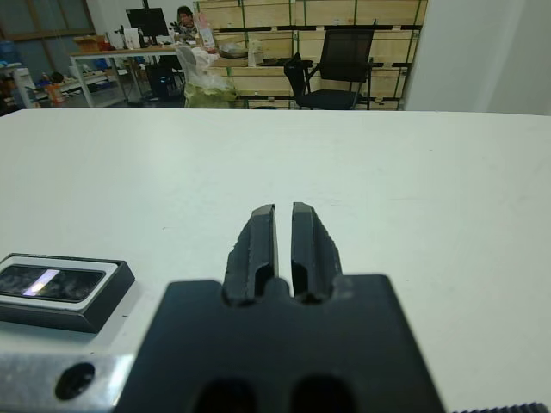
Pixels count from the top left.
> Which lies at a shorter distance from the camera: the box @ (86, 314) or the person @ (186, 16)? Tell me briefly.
The box is in front.
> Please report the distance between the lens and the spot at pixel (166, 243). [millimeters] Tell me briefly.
I'd estimate 245 mm.
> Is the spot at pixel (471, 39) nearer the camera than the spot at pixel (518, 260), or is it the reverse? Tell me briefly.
The spot at pixel (518, 260) is closer to the camera.
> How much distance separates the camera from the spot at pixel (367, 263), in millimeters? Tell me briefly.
Its depth is about 220 mm.
